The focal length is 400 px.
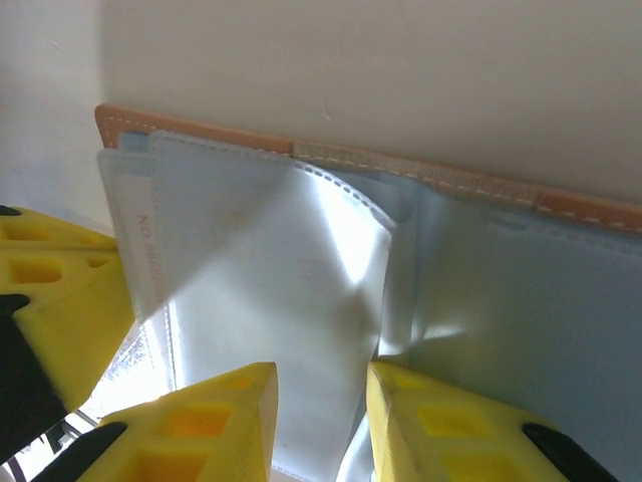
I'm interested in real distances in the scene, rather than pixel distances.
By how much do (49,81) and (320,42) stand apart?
3.36 inches

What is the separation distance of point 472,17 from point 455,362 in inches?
2.42

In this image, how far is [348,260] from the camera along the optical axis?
0.264 ft

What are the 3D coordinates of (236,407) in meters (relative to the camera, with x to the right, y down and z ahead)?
(-0.015, 0.029, 0.069)

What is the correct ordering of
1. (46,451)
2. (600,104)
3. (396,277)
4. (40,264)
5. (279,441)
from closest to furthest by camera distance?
(600,104) → (396,277) → (40,264) → (279,441) → (46,451)

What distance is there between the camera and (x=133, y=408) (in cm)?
6.9

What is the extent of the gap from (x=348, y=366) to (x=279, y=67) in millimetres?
67

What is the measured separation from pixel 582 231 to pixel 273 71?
6.0cm

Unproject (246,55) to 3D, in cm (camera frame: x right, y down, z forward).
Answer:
(-1.4, -3.6, 7.6)

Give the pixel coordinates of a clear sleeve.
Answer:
(281, 291)

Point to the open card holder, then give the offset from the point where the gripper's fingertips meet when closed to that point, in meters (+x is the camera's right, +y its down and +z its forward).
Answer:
[451,176], offset (0.021, -0.045, -0.027)

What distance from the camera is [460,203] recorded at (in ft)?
0.222

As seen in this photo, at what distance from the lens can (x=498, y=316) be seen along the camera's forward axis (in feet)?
0.237

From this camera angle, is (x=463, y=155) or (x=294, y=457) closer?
(x=463, y=155)

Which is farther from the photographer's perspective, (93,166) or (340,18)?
(93,166)

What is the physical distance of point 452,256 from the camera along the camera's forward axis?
71 millimetres

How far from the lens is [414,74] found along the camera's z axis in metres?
0.063

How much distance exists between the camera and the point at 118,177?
104mm

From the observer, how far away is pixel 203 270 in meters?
0.103
